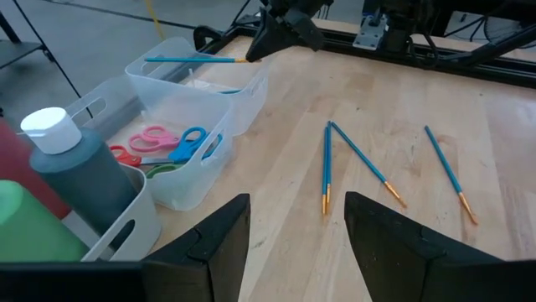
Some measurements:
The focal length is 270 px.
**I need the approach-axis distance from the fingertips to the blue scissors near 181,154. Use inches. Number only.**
9.8

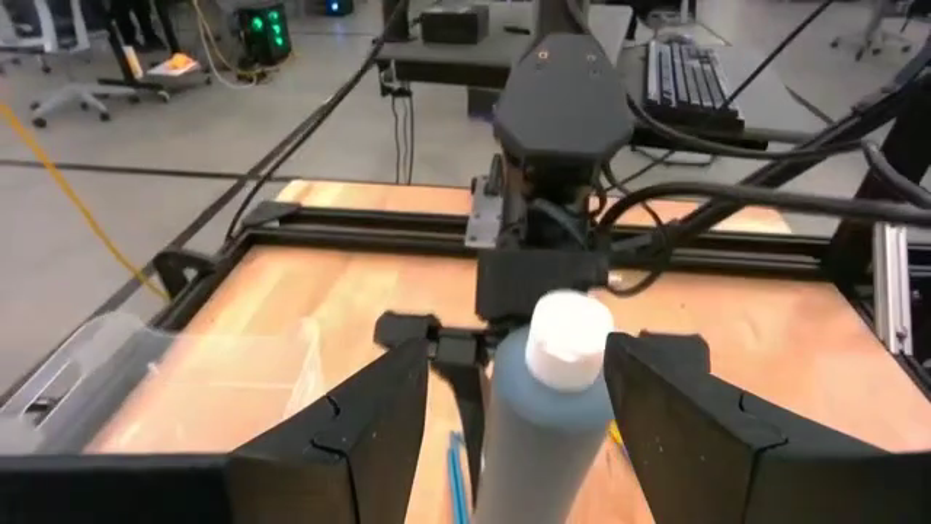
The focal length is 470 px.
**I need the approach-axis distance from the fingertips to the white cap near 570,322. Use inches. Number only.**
1.8

